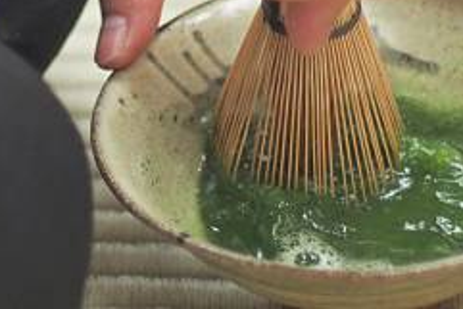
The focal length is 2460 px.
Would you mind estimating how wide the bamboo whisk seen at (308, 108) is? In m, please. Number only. 0.061
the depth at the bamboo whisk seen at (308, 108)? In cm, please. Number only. 73.5
